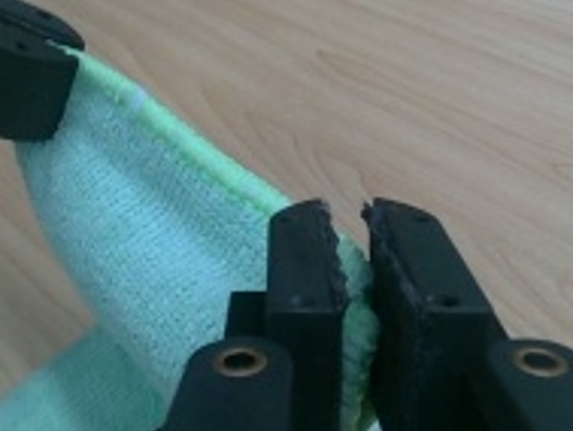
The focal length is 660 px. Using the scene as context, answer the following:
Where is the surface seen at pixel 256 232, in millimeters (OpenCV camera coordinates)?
(-5, 3, 102)

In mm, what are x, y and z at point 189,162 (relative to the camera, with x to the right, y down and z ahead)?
(-17, -9, 117)

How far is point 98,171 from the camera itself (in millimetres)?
141

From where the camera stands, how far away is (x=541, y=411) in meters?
0.062

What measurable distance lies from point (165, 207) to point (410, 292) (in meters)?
0.053

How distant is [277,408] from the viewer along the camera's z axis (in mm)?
61

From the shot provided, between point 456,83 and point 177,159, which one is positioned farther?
point 456,83

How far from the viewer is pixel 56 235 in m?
0.142

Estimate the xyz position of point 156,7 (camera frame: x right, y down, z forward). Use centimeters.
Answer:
(-7.2, -11.5, 36.7)

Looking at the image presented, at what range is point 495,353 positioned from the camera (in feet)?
0.237

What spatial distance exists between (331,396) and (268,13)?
303 mm

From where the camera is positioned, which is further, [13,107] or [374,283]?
[13,107]

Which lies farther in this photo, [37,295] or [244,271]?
[37,295]

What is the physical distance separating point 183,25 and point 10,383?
212 millimetres

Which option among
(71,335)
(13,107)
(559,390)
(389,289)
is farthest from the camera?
(71,335)

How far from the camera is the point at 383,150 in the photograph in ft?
0.878

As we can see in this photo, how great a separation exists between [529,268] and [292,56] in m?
0.159

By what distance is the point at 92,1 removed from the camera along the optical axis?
0.377m

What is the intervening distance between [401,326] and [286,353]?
0.060 ft

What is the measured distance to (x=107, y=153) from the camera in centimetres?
14.2

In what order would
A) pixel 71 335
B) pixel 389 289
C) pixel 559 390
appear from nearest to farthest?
pixel 559 390 < pixel 389 289 < pixel 71 335

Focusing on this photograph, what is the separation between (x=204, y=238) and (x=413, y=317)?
4.3 centimetres

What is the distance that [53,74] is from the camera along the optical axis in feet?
0.466
